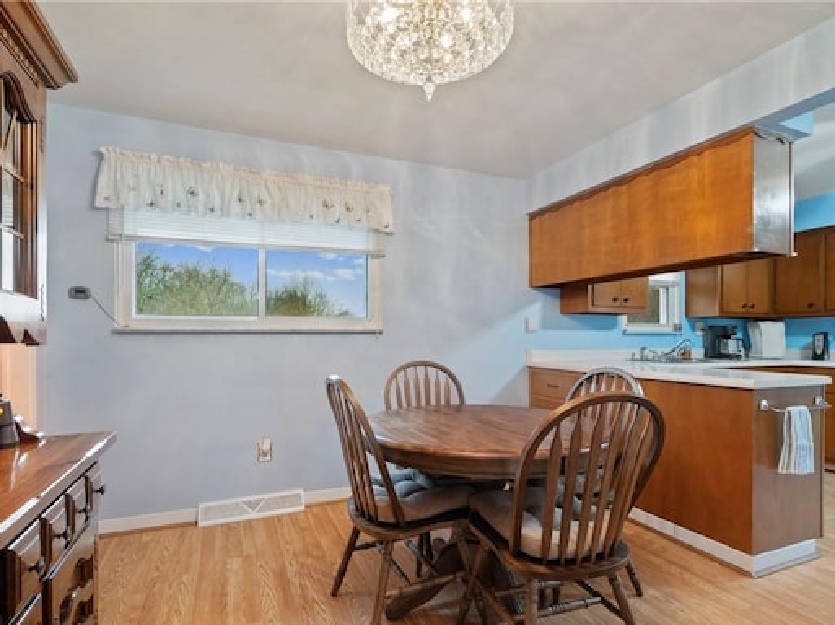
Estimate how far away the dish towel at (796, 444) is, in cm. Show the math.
Edge pixels: (796, 405), (796, 475)
Actual span ≈ 31.9 cm
Span in the image = 475 − 405 = 70 px
Focal length ≈ 450 px
Distance from the camera = focal length × actual span ÷ span in the image = 450 × 31.9 ÷ 70 = 205.1 cm
